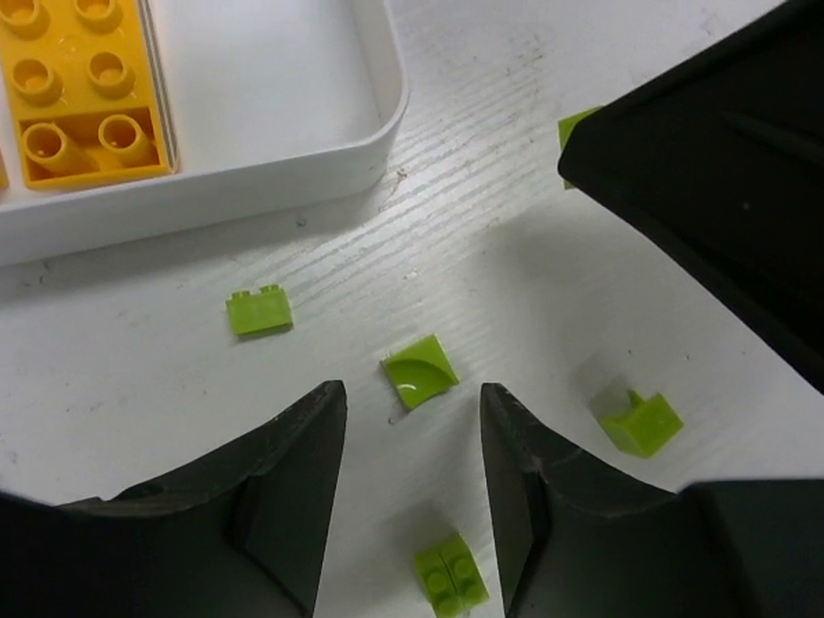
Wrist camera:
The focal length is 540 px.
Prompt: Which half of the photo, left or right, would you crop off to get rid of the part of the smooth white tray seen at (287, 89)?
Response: Left.

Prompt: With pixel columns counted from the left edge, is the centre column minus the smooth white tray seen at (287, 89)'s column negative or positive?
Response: Positive.

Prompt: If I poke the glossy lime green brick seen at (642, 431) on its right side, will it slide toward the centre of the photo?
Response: Yes.

